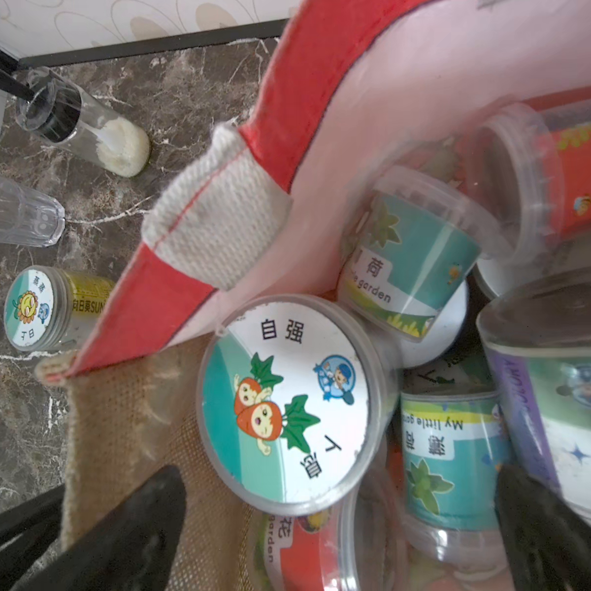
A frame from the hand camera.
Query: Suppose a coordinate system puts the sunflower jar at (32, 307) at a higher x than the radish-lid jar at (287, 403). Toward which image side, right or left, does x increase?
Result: left
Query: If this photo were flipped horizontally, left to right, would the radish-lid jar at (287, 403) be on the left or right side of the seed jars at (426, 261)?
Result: right
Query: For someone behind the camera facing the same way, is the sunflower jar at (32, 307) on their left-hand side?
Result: yes
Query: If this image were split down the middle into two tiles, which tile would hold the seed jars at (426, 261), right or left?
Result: right
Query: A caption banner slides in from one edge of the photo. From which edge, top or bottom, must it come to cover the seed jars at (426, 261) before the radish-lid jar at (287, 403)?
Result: top
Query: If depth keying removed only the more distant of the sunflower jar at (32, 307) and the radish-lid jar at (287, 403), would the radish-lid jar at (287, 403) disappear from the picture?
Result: no
